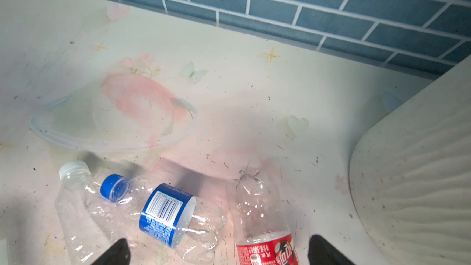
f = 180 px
<question>With pixel x growing to the right, is the gripper's x-coordinate larger or smaller than the blue-label bottle at (170, 216)'s in the camera image?</question>
<answer>larger</answer>
<question>Listing them left to right as the camera sees them, which should I name first, the red-label bottle at (267, 255) or the blue-label bottle at (170, 216)?</question>
<answer>the blue-label bottle</answer>
